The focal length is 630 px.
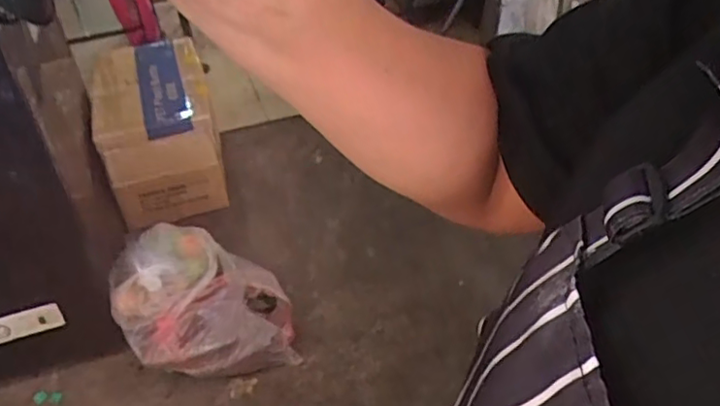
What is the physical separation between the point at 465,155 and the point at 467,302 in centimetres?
127.8

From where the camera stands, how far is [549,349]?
0.217 meters

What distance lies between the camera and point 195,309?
1.358 metres

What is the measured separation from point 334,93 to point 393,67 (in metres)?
0.031

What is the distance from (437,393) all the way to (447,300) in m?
0.248

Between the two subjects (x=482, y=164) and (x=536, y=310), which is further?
(x=482, y=164)

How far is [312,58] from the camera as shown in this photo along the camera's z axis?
0.245m

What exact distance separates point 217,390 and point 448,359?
538 mm

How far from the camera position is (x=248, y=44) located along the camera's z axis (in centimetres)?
24.1

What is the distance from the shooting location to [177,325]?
134.6 centimetres

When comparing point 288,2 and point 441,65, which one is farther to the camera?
point 441,65

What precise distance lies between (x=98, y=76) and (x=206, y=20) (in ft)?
6.014

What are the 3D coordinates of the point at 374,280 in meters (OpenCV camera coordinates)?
(0.036, 0.199, 1.620)

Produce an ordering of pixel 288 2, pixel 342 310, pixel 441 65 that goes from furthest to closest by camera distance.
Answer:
pixel 342 310 → pixel 441 65 → pixel 288 2

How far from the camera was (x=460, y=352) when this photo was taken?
1.481 meters

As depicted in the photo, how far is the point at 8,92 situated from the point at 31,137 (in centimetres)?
13.5

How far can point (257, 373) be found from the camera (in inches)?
56.59

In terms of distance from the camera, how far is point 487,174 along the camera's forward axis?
33.7 centimetres

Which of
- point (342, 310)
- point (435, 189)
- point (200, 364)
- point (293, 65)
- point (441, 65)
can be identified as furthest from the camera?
point (342, 310)

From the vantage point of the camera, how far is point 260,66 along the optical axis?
0.830ft

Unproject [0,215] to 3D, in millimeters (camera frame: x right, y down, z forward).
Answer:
(-724, 24, 1262)

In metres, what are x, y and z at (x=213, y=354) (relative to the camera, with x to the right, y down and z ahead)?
(-0.323, 0.334, 1.388)

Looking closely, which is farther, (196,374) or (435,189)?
(196,374)
